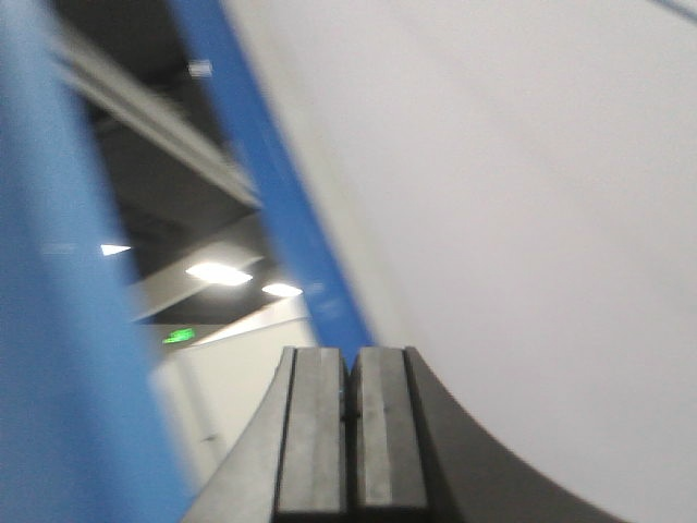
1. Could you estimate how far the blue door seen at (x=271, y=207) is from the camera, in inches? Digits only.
22.6
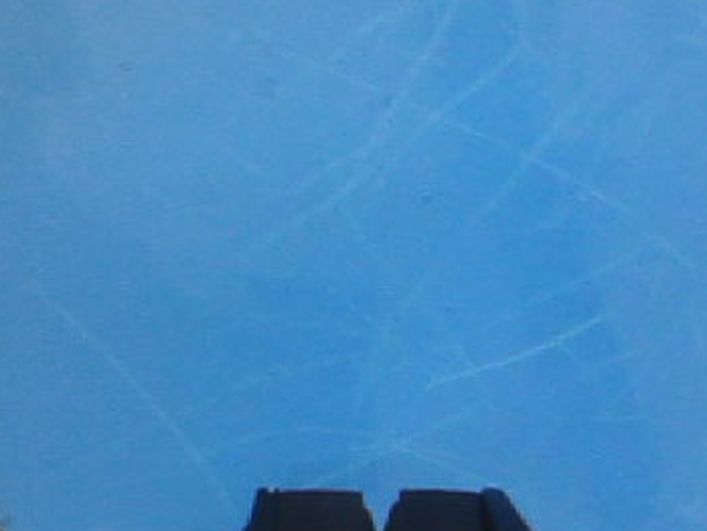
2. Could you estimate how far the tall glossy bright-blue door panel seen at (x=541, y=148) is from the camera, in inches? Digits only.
7.6
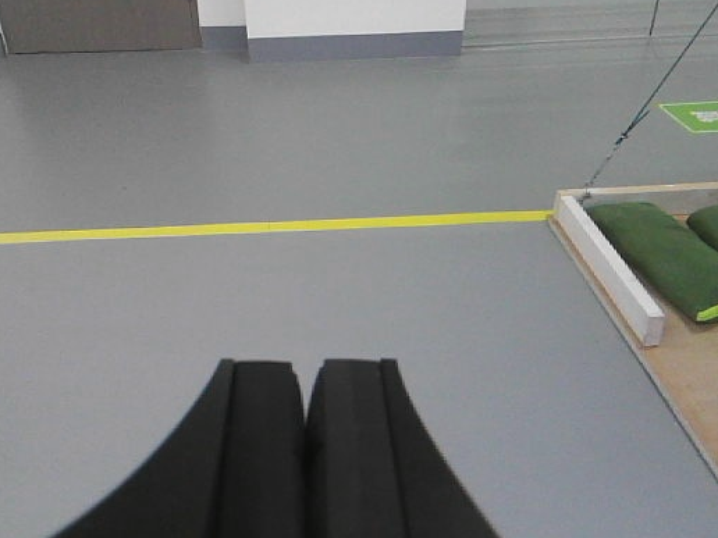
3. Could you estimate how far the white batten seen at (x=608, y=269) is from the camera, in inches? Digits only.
61.5
